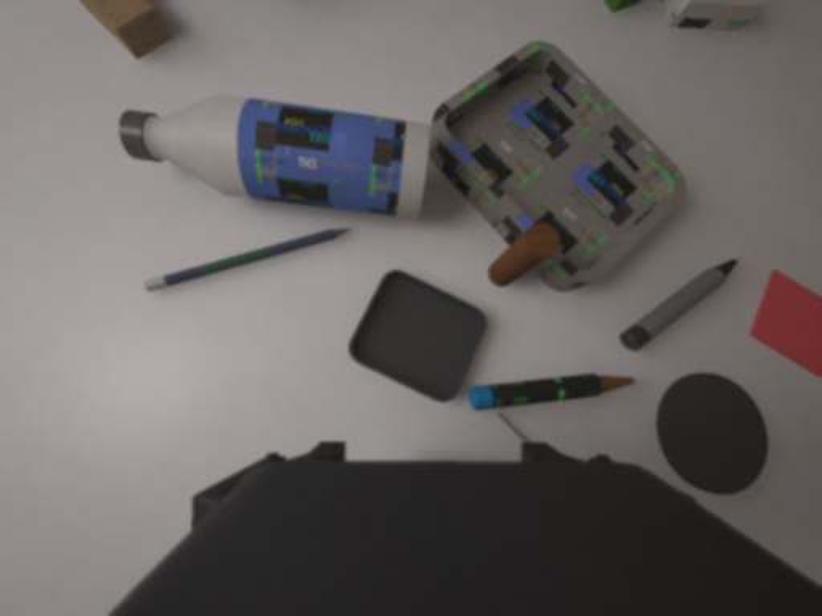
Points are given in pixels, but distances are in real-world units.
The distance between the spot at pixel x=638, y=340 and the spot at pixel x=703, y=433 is 8.6 cm.
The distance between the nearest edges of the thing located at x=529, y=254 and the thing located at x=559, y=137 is 1.1 cm.
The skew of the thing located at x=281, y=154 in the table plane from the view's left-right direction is 4°.
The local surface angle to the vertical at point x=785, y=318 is 90°.
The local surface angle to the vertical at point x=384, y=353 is 90°.
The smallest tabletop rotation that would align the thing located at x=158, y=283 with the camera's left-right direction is 20°.
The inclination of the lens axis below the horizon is 77°.
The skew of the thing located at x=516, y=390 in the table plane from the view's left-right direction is 6°.
